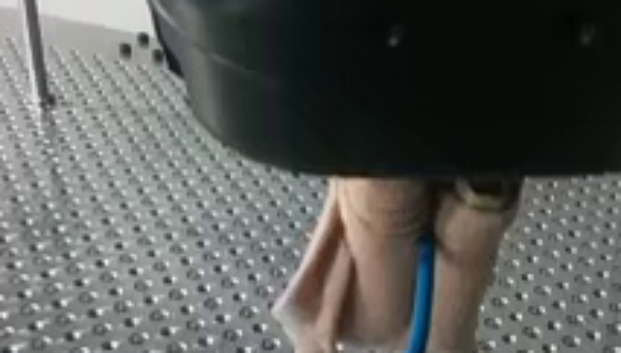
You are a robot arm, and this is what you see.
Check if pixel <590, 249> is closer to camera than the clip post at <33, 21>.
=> yes
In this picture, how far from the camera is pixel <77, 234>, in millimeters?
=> 514
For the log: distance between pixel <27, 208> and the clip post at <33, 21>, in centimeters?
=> 16.1
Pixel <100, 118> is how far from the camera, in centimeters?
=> 64.9
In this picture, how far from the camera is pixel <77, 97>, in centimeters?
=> 67.6
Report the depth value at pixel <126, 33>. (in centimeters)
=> 79.9
